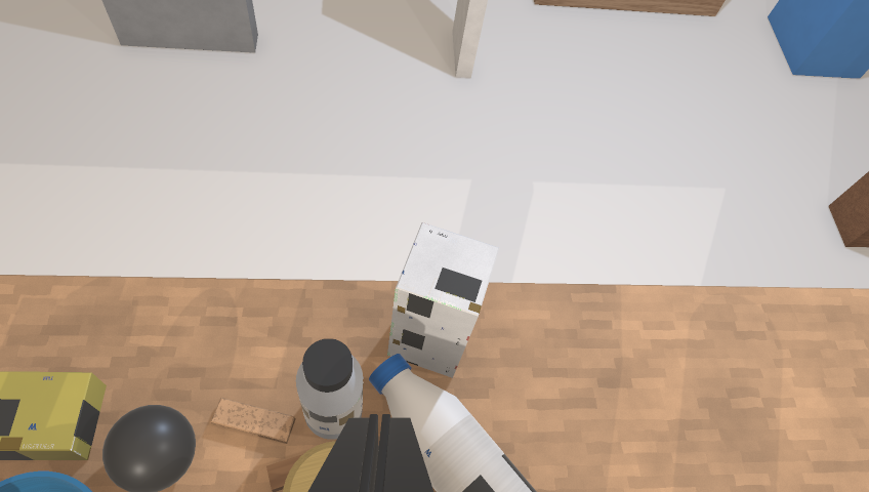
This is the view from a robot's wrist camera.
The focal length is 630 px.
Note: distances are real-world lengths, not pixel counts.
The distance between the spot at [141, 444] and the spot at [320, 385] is 0.12 metres.
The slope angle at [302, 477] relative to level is 0 deg.
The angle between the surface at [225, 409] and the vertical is 90 deg.
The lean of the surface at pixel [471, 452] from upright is 83 deg.
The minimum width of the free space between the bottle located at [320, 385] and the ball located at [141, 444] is 0.07 metres.
